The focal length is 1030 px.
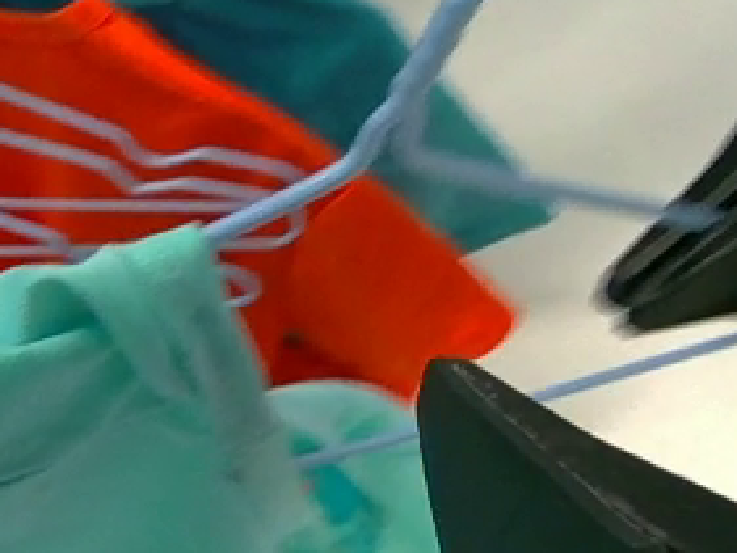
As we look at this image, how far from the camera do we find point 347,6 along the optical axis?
0.49m

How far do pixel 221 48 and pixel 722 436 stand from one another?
0.38 metres

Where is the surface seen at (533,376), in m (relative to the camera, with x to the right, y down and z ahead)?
(0.103, 0.064, 0.689)

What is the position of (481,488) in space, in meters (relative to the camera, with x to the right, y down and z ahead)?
(0.014, 0.027, 0.138)

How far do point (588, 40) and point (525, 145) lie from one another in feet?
0.36

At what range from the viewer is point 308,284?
0.53 metres

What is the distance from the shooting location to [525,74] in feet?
2.66

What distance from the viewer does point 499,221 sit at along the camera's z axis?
2.026 feet

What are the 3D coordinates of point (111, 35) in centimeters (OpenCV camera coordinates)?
(-11.0, -10.4, 42.9)

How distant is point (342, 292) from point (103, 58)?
0.17 meters

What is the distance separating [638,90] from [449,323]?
0.34 metres

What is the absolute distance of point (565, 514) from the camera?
11.2cm

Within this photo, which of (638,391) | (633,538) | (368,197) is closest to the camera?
(633,538)

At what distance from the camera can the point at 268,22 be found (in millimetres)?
511

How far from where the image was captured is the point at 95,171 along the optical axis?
50.9cm

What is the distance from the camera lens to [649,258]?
270 mm

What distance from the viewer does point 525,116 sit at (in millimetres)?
791

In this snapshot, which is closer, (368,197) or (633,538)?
(633,538)

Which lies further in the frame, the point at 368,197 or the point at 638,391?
the point at 638,391

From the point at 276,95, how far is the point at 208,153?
98 millimetres

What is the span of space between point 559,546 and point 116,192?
43.6cm

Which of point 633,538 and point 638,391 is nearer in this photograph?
point 633,538

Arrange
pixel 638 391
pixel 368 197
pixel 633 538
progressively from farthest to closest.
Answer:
1. pixel 638 391
2. pixel 368 197
3. pixel 633 538
